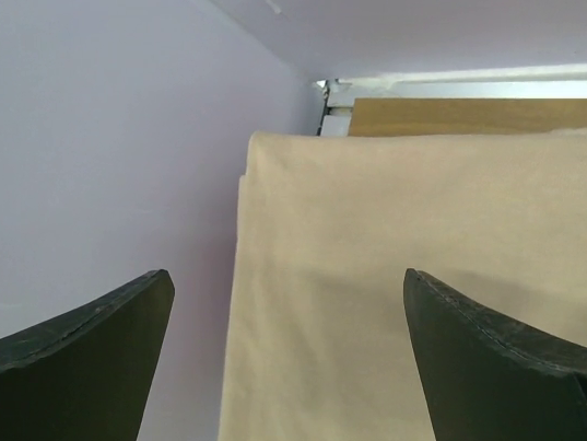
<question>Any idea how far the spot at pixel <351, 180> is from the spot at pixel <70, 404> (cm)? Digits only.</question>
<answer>19.4</answer>
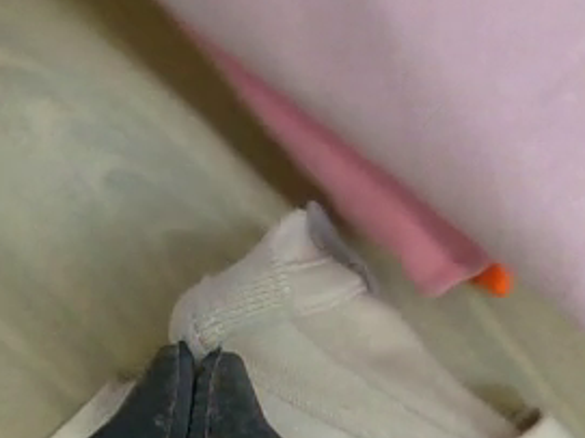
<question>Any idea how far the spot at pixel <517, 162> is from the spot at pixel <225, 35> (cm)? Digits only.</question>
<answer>6.5</answer>
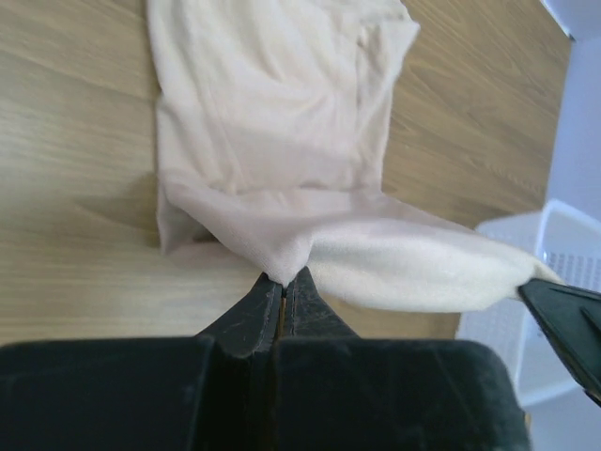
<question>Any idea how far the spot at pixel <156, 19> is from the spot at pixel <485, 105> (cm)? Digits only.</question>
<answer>46.2</answer>
